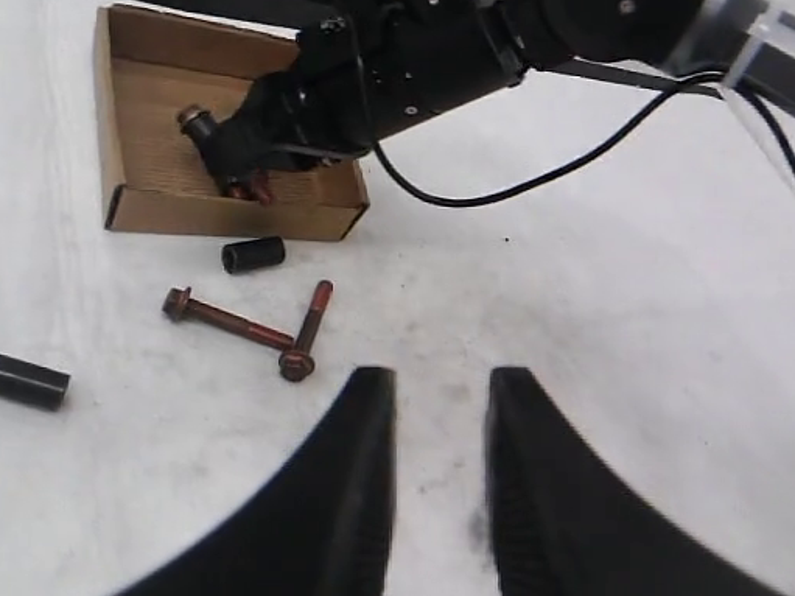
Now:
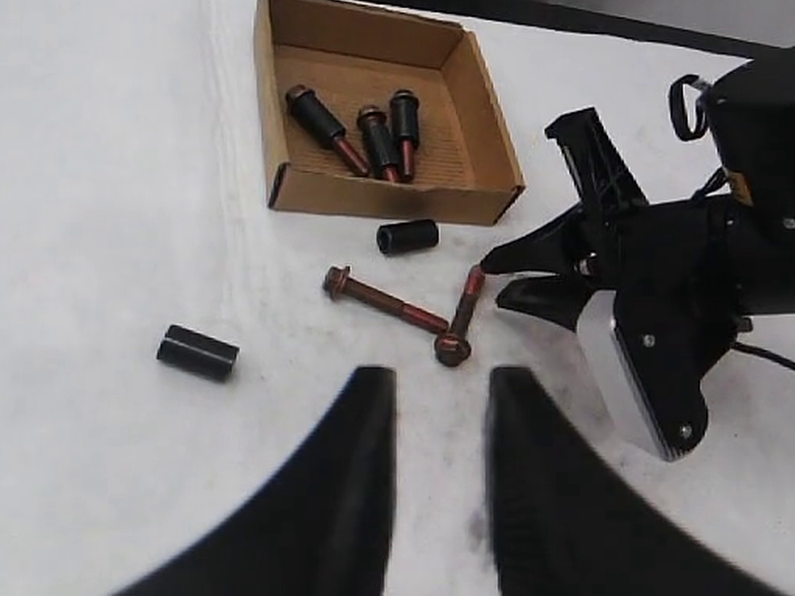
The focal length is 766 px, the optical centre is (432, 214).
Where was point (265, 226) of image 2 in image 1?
[101, 248]
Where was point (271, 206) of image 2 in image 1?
[108, 227]
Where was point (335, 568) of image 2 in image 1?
on the gripper
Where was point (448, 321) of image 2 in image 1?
[293, 337]
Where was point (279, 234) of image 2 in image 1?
[116, 256]
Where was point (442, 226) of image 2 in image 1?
[289, 243]
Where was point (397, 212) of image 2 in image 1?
[243, 230]
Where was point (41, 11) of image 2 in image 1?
out of view
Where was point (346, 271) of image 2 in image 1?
[187, 292]
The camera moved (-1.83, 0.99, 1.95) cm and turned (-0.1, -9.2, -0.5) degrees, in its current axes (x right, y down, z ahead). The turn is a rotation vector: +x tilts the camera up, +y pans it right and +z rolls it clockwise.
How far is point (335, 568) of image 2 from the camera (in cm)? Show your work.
Same point in image 1: it moves with the camera, so can't triangulate
Depth by eye ≈ 6.6 cm
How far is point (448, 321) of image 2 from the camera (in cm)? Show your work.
Same point in image 1: (293, 337)
Lens distortion: small
Without the rotation = (293, 337) rotated by (0.1, 9.2, 0.5) degrees = (416, 333)
Parallax in x = 416 − 448 = -32 px
Pixels from centre = 416 − 432 = -16 px
Depth = (focal length × move right − pixels from centre × move ahead) / parallax = (766 × (-1.83) − (-16) × 1.95) / (-32) = (-1401.78 − (-31.2)) / (-32) = -1370.58 / (-32) = 42.8 cm
